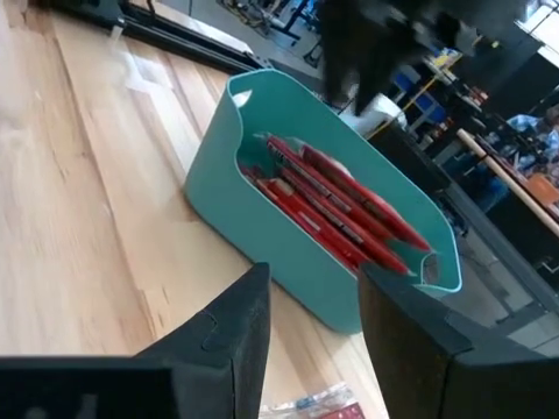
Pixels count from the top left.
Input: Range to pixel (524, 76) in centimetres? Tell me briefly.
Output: About 277.5 centimeters.
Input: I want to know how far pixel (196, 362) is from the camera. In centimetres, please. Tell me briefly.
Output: It's roughly 5.5 centimeters from the lens.
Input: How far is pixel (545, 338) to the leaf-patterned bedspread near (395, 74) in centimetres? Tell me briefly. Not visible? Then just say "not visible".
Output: not visible
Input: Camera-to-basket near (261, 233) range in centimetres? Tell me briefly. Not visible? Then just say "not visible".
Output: Roughly 33.7 centimeters from the viewpoint.
